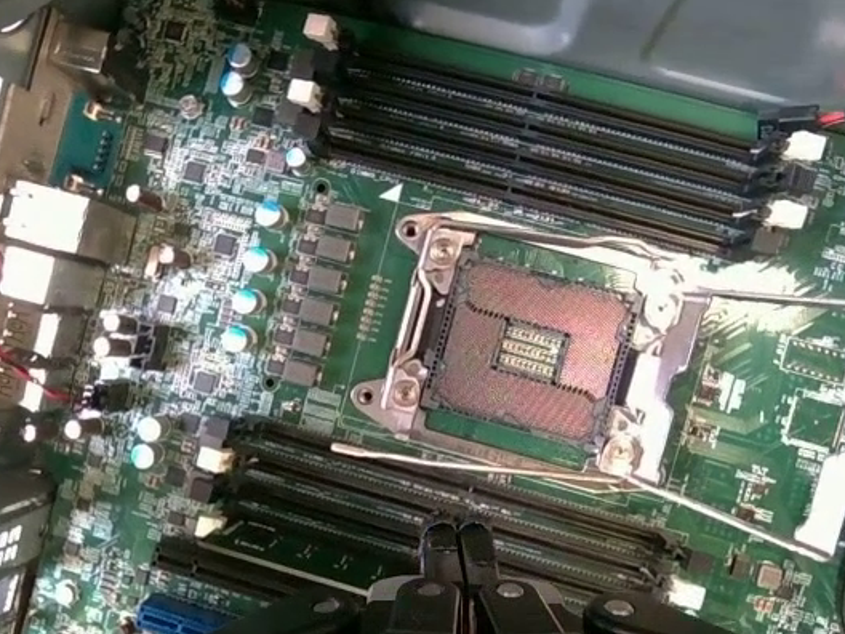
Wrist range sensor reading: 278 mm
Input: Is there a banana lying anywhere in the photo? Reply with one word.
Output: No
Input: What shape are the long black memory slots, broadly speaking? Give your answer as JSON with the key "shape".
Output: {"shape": "long thin rectangle"}
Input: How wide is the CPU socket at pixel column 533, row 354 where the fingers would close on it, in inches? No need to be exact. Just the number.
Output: 2
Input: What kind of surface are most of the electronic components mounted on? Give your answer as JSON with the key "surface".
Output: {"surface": "green circuit board"}
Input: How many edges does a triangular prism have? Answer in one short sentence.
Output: A triangular prism has nine edges.
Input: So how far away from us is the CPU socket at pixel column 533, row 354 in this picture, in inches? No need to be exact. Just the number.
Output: 8
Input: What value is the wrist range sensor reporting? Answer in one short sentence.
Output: The wrist range sensor is reporting 278 mm.
